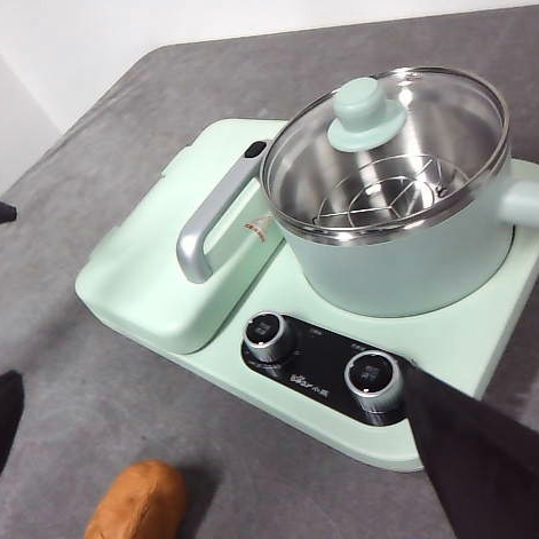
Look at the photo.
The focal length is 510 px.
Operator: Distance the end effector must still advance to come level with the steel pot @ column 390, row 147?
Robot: Still 0.220 metres.
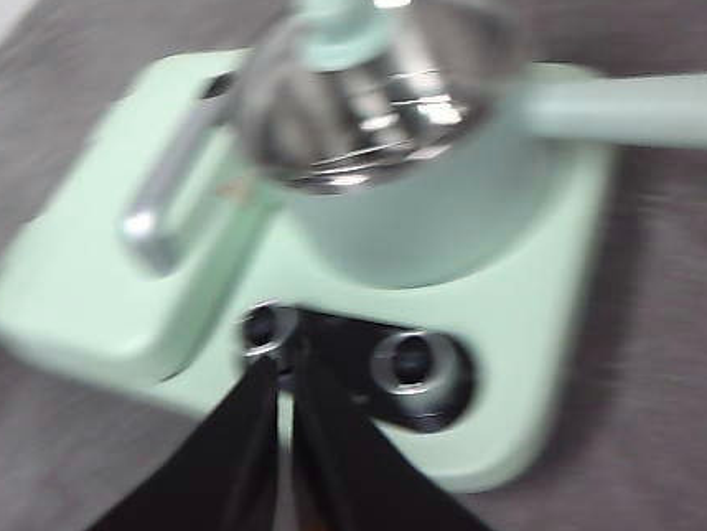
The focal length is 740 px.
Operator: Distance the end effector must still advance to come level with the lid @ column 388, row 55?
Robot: Still 0.250 metres.
